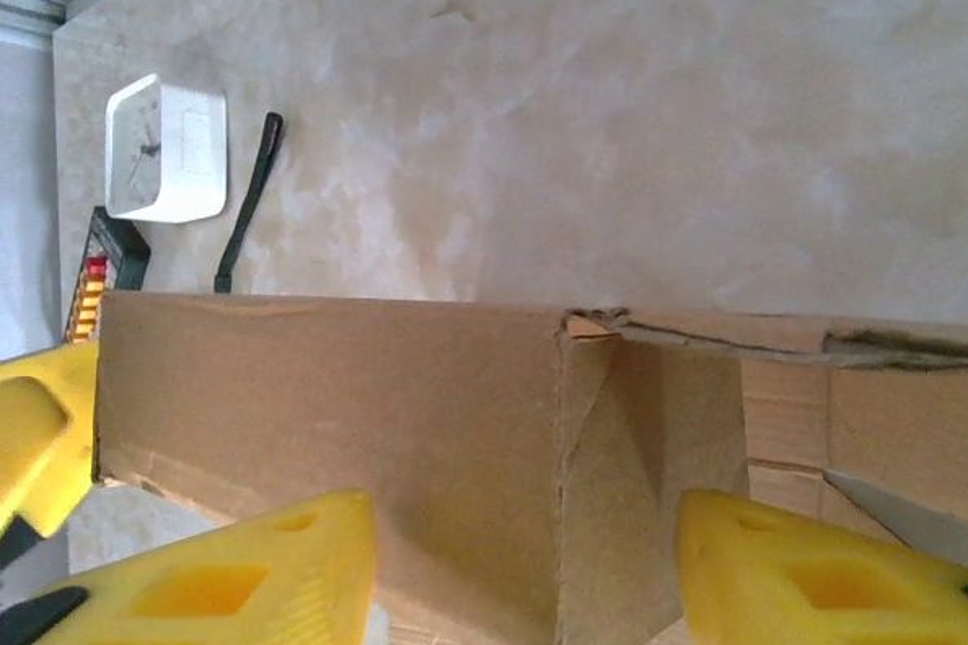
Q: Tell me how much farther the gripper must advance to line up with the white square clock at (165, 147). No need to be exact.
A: Approx. 31 cm.
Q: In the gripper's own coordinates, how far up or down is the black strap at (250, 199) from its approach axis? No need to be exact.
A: You'd move 5 cm down.
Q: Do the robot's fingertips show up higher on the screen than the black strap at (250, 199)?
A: No.
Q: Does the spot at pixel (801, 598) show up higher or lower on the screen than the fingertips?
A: In the picture, the spot at pixel (801, 598) appears lower than the fingertips.
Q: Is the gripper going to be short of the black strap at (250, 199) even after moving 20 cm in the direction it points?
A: yes
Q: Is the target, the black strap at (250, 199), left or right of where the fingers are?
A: Should be left.
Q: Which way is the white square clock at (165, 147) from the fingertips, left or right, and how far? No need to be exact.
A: From here, 21 cm left.
